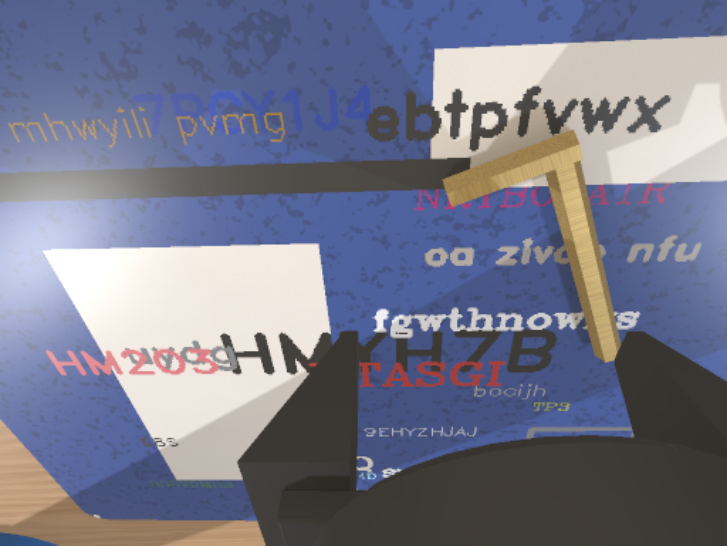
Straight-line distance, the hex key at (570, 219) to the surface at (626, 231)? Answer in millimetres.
Around 24 millimeters.
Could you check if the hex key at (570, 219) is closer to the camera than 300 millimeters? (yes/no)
Yes.
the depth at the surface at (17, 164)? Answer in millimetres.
Around 139 millimeters.
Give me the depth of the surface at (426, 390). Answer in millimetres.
Around 199 millimeters.
